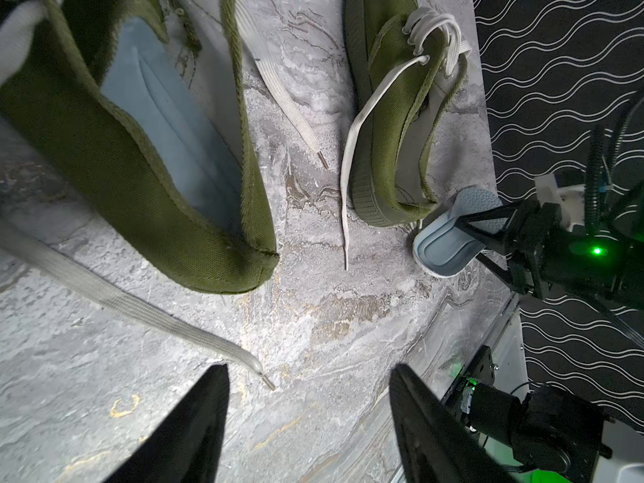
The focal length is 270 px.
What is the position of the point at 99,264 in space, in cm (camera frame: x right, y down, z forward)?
(-12.7, 1.2, 14.9)

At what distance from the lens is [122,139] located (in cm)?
11.2

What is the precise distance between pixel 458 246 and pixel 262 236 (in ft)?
0.954

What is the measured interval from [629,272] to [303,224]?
0.306 metres

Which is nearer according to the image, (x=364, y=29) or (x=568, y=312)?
(x=364, y=29)

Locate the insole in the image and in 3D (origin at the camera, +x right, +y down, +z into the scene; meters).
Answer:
(445,246), at (0.157, 0.005, 0.354)

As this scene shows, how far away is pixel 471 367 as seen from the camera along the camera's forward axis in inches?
18.28

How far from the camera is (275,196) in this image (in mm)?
221

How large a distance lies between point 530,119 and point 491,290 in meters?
0.314

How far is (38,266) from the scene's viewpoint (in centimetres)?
13.0

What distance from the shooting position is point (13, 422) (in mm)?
130

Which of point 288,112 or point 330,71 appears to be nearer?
point 288,112

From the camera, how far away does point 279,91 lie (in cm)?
21.7

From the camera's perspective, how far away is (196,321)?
0.184 metres

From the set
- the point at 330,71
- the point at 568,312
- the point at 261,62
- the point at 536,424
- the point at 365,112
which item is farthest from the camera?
the point at 568,312

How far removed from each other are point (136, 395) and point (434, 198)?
0.894 feet

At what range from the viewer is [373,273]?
30.7 cm

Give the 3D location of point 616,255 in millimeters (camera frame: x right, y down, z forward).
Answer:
(284, 12, 274)
